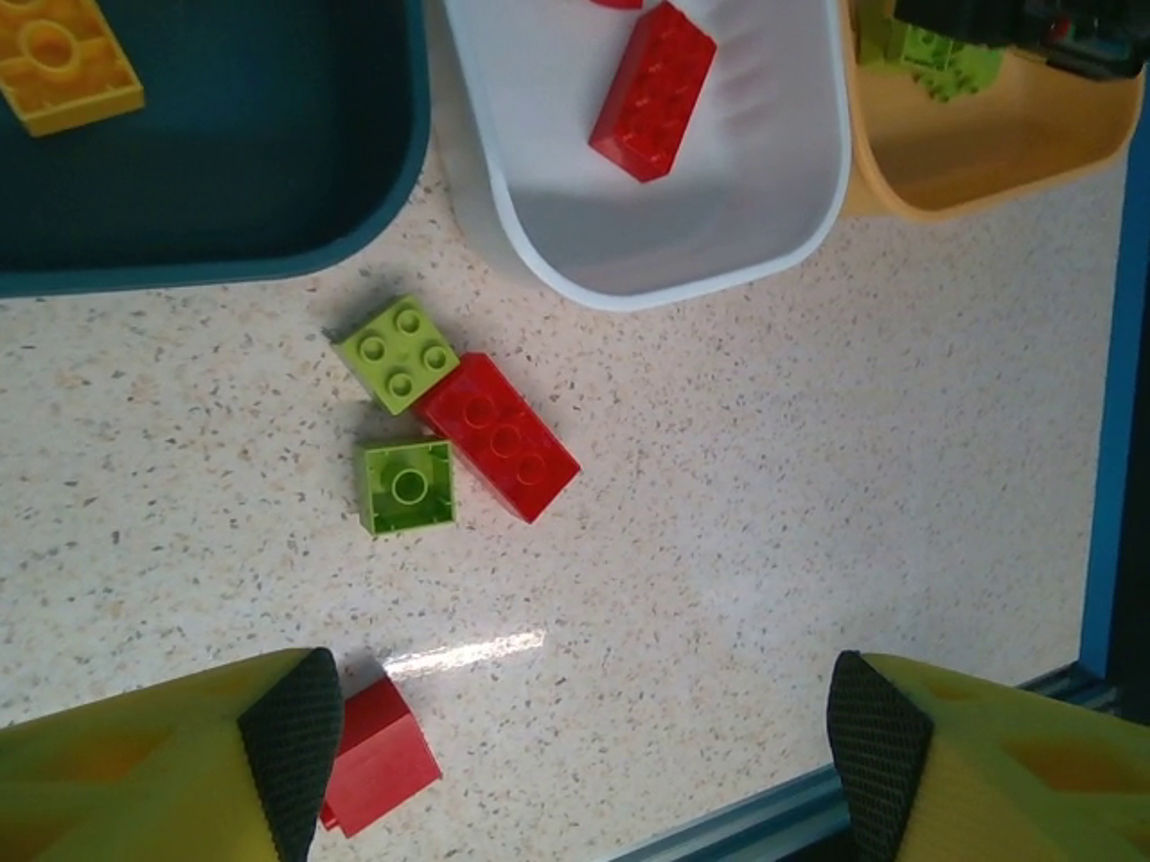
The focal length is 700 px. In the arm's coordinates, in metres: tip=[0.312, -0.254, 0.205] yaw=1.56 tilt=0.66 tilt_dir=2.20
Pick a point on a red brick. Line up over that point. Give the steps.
Red brick: at (500, 437)
Going straight down, the gripper lands at: (312, 478)
Gap right in the picture ≈ 0.065 m
Gap up in the picture ≈ 0.014 m
Picture right, in the arm's axes = (cos(yaw), sin(yaw)) = (cos(1.56), sin(1.56)) = (0.011, 1.000)
Picture up, in the arm's axes = (-sin(yaw), cos(yaw)) = (-1.000, 0.011)
Move = gap right × picture right + gap up × picture up = 0.065 × (0.011, 1.000) + 0.014 × (-1.000, 0.011) = (-0.013, 0.065) m
Goal = tip + move = (0.312, -0.254) + (-0.013, 0.065) = (0.299, -0.189) m
Length of the move = √((-0.013)² + 0.065²) = 0.066 m
Lined up to begin with (within 0.02 m)? 0.066 ≥ 0.02, so no
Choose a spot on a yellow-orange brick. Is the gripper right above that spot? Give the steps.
Yellow-orange brick: at (65, 65)
Going straight down, the gripper lands at: (312, 478)
Gap right in the picture ≈ -0.065 m
Gap up in the picture ≈ 0.123 m
Picture right, in the arm's axes = (cos(yaw), sin(yaw)) = (cos(1.56), sin(1.56)) = (0.011, 1.000)
Picture up, in the arm's axes = (-sin(yaw), cos(yaw)) = (-1.000, 0.011)
Move = gap right × picture right + gap up × picture up = -0.065 × (0.011, 1.000) + 0.123 × (-1.000, 0.011) = (-0.124, -0.064) m
Goal = tip + move = (0.312, -0.254) + (-0.124, -0.064) = (0.188, -0.318) m
Length of the move = √((-0.124)² + (-0.064)²) = 0.140 m
Lined up (within 0.02 m)? 0.140 ≥ 0.02, so no
